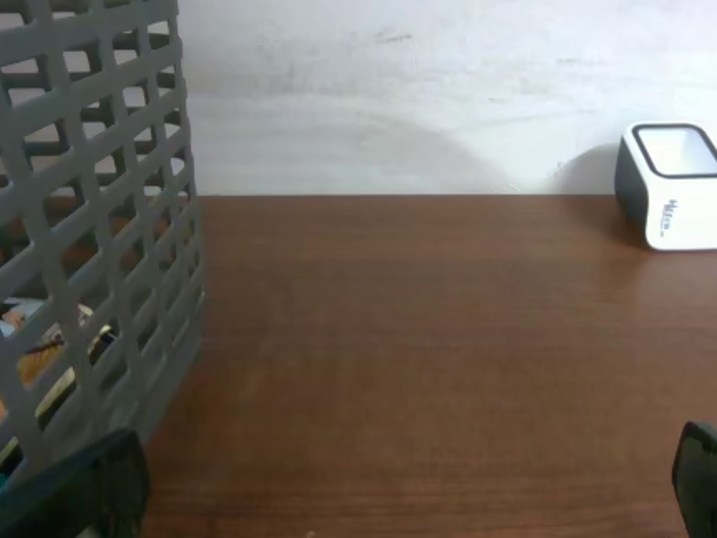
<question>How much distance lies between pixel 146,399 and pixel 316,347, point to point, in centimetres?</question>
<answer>About 12.4 cm apart.</answer>
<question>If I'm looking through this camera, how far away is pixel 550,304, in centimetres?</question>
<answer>I'd say 41.8 cm.</answer>
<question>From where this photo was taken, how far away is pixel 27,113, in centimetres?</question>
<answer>19.1 cm or so.</answer>
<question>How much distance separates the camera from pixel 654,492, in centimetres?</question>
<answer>Close to 26.8 cm.</answer>
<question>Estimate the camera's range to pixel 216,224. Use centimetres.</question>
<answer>The camera is 58.0 cm from pixel 216,224.</answer>
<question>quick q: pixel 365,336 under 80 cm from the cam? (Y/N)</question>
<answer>Y.</answer>
